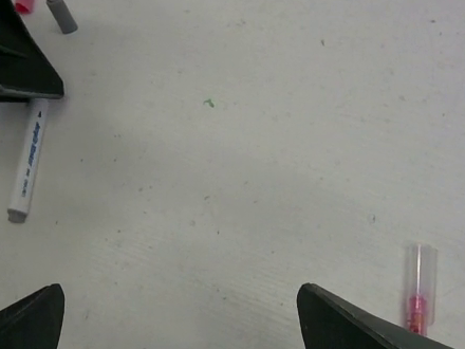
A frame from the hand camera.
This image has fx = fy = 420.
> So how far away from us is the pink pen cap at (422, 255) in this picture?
Around 23.9 cm.
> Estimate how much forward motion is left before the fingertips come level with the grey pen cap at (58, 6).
Around 23.1 cm.
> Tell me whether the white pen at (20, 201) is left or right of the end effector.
Left.
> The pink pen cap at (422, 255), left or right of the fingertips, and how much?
Right 14.0 cm.
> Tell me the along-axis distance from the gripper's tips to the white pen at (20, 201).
Around 11.4 cm.
